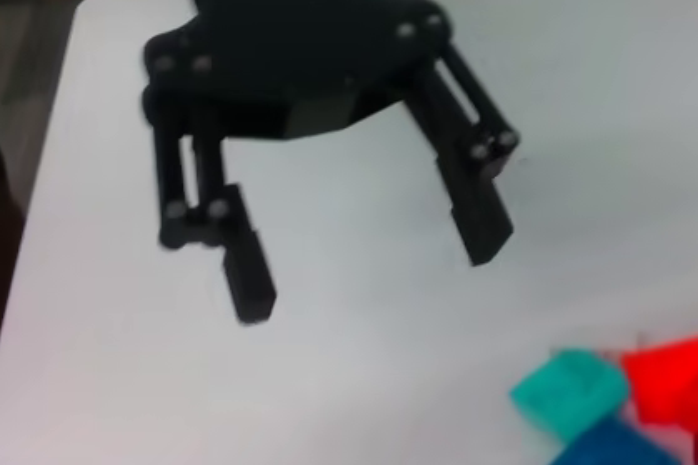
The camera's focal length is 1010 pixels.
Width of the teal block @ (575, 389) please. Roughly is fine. 3 cm
